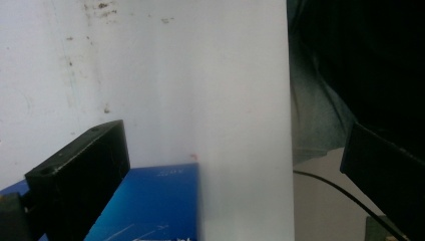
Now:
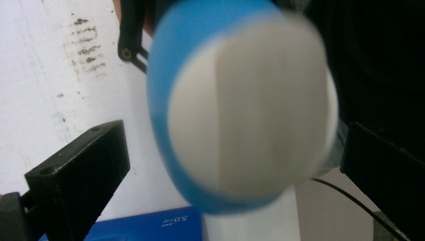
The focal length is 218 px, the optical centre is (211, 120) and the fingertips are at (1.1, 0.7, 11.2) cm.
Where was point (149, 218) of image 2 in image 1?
[145, 170]
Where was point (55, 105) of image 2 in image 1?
[63, 48]
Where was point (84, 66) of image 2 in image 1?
[96, 12]
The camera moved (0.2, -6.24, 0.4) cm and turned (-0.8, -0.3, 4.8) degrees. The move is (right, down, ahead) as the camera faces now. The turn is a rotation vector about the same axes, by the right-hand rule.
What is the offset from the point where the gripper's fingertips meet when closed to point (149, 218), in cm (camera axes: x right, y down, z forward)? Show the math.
Same point in image 1: (145, 170)
Lens distortion: small
Corrected for the turn = (145, 170) rotated by (0.8, 0.3, -4.8) degrees = (151, 172)
Parallax in y = 172 − 218 = -46 px
Pixels from centre = 172 − 120 = 52 px
Depth = (focal length × move down − pixels from centre × move ahead) ÷ parallax = (218 × (-6.24) − 52 × 0.4) ÷ (-46) = (-1360.32 − 20.8) ÷ (-46) = -1381.12 ÷ (-46) = 30.0 cm
Right of the camera = (x − centre x) × depth ÷ focal length = (149 − 211) × 30.0 ÷ 218 = -8.5 cm
Down from the camera = (y − centre y) × depth ÷ focal length = (218 − 120) × 30.0 ÷ 218 = 13.5 cm
From the fingertips = (right, down, depth) − fingertips = (-8.5, 13.5, 30.0) − (1.1, 0.7, 11.2) = (-9.6, 12.8, 18.8) cm
Between the fingers? no
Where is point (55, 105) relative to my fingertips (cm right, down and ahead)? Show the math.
Same point in image 1: (63, 48)
Lens distortion: small
Corrected for the turn = (63, 48) rotated by (0.8, 0.3, -4.8) degrees = (58, 58)
Parallax in y = 58 − 105 = -47 px
Pixels from centre = 58 − 120 = -62 px
Depth = (focal length × move down − pixels from centre × move ahead) ÷ parallax = (218 × (-6.24) − (-62) × 0.4) ÷ (-47) = (-1360.32 − (-24.8)) ÷ (-47) = -1335.52 ÷ (-47) = 28.4 cm
Right of the camera ≈ -20.5 cm
Down from the camera ≈ -1.9 cm
From the fingertips = (right, down, depth) − fingertips = (-20.5, -1.9, 28.4) − (1.1, 0.7, 11.2) = (-21.6, -2.6, 17.2) cm
Between the fingers? no
